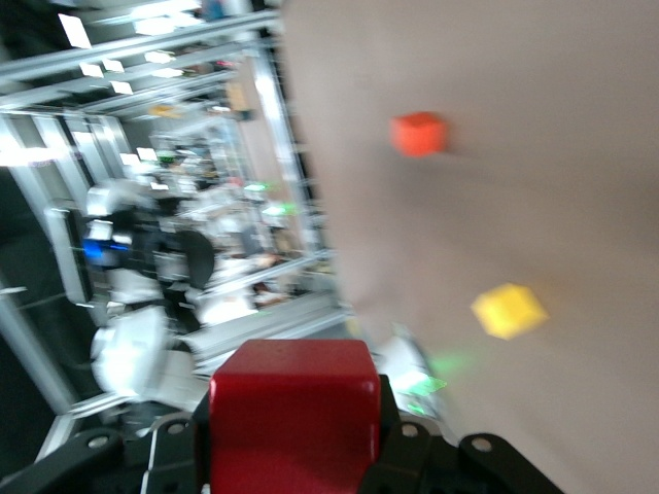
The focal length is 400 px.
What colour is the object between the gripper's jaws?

Deep red

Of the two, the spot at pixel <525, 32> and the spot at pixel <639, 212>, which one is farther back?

The spot at pixel <525, 32> is further away.

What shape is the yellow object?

Cube

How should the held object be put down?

Lower it gently before opening the jaws

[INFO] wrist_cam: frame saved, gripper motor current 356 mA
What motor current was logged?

The logged gripper motor current was 356 mA.

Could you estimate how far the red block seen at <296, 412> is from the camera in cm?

11.7 cm or so.

